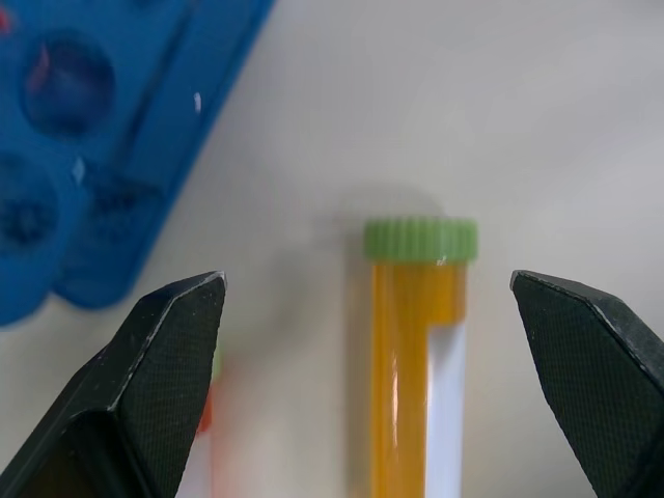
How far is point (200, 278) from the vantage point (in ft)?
0.30

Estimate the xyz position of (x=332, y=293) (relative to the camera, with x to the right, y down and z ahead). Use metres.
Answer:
(-0.002, 0.015, 0.149)

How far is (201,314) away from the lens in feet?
0.28

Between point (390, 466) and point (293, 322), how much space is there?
58 millimetres

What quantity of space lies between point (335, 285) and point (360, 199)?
0.03m

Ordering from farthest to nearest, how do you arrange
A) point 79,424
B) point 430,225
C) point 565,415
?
point 430,225, point 565,415, point 79,424

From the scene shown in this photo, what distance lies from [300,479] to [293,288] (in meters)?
0.07

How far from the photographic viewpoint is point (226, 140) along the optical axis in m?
0.16

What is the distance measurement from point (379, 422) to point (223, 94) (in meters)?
0.13

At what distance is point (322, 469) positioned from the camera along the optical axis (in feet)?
0.49

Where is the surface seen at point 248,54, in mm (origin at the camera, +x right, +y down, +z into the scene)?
(-33, -73, 154)

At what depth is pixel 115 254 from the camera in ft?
0.50

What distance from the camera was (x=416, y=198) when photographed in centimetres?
14.4

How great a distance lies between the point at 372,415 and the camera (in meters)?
0.14

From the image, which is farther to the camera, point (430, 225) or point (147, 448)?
point (430, 225)

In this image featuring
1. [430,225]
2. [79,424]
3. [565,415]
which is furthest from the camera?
[430,225]

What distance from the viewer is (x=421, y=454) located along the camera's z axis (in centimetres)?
13.1

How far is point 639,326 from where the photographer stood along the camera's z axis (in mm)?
69

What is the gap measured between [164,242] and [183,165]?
30 mm

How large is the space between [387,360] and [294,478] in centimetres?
6.1

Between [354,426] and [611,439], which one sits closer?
[611,439]

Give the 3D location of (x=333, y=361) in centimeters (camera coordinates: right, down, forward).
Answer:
(-0.1, 4.0, 14.9)
